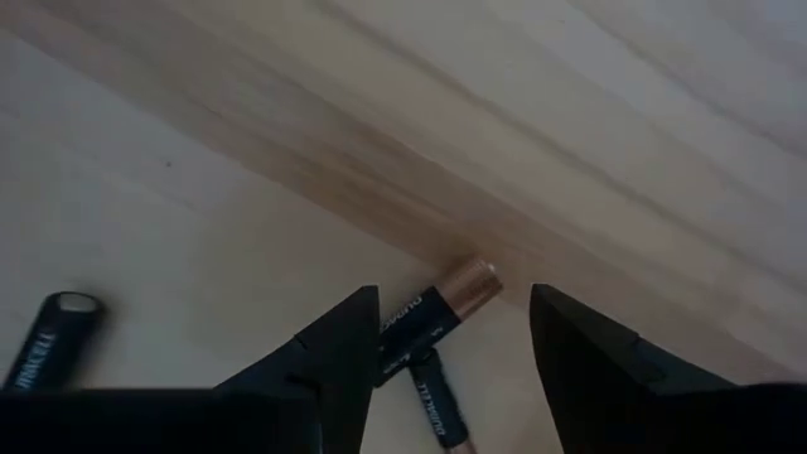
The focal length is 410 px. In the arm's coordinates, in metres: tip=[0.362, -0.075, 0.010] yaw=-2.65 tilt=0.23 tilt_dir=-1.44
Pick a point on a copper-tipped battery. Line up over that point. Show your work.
Copper-tipped battery: pixel (449, 302)
Going straight down, the gripper lands at: (440, 288)
Offset right in the picture ≈ 0.003 m
Offset up in the picture ≈ -0.004 m
Picture right, in the arm's axes = (cos(yaw), sin(yaw)) = (cos(-2.65), sin(-2.65)) = (-0.882, -0.472)
Picture up, in the arm's axes = (-sin(yaw), cos(yaw)) = (0.472, -0.882)
Move = offset right × picture right + offset up × picture up = 0.003 × (-0.882, -0.472) + (-0.004) × (0.472, -0.882) = (-0.005, 0.002) m
Target = tip + move = (0.362, -0.075) + (-0.005, 0.002) = (0.357, -0.073) m
Length of the move = √((-0.005)² + 0.002²) = 0.005 m
Lined up before moving (within 0.02 m)? 0.005 < 0.02, so yes
